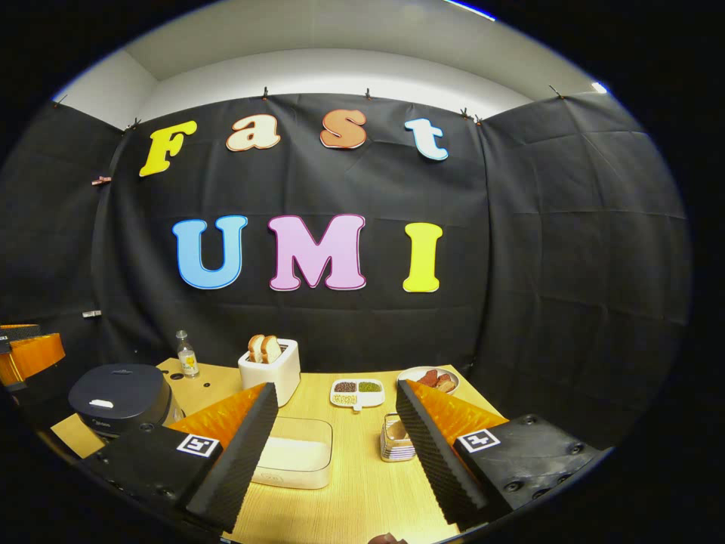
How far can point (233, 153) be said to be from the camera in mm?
765

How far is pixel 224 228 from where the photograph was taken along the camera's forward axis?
0.774 metres

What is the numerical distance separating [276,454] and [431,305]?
0.882 m

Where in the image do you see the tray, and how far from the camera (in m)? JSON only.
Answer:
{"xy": [294, 457], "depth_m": 0.342}

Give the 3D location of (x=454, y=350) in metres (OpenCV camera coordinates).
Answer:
(0.469, 0.438, 1.087)

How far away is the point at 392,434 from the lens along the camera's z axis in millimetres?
386

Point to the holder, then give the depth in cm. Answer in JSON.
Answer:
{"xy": [396, 438], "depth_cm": 37.0}

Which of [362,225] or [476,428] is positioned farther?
[362,225]

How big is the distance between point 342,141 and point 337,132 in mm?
61

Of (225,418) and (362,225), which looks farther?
(362,225)

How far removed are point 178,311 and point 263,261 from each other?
1.406ft

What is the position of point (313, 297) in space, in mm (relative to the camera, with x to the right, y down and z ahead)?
(-183, 107, 883)

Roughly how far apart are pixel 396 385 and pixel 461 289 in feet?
1.974

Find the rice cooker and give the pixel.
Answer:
(117, 397)

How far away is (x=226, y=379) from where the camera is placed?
0.650 m

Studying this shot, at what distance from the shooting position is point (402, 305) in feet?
3.248

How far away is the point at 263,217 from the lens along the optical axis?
0.819m

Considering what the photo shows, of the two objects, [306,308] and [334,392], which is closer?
[334,392]

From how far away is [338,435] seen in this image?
17.72 inches

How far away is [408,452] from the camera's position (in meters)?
0.338
